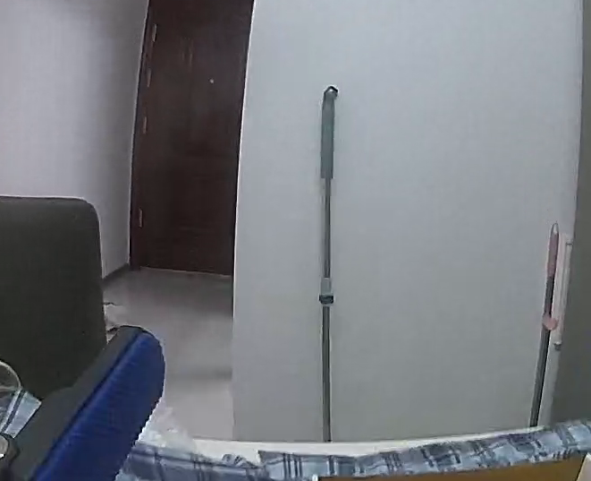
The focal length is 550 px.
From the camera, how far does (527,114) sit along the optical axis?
1404mm

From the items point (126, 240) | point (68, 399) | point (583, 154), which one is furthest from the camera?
point (126, 240)

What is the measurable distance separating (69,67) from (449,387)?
8.573 feet

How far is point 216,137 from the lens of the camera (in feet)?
13.310

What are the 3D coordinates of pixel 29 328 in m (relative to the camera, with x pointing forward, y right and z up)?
(1.000, -0.536, -0.185)

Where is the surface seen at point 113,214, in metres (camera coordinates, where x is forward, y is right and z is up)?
(3.867, -1.338, 0.159)

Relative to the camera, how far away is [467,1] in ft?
4.491

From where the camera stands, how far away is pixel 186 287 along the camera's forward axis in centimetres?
392.6

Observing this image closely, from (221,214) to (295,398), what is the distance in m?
2.717

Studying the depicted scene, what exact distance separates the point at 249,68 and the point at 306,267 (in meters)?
0.556

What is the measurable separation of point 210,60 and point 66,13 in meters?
1.451

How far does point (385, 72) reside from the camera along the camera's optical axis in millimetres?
1413

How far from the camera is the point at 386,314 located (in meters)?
1.498

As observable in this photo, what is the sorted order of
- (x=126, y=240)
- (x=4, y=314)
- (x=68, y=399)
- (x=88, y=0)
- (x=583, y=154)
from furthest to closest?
1. (x=126, y=240)
2. (x=88, y=0)
3. (x=583, y=154)
4. (x=4, y=314)
5. (x=68, y=399)

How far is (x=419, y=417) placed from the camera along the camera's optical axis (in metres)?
1.534

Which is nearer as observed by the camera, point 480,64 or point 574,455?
point 574,455

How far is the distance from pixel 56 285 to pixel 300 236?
684mm

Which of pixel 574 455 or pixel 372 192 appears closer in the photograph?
pixel 574 455

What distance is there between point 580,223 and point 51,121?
8.574 feet

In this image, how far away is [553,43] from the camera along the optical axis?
1.368 metres

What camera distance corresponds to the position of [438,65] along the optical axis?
1.401m

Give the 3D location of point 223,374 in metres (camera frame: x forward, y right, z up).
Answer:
(2.534, -0.352, -0.632)

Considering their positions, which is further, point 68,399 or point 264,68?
point 264,68
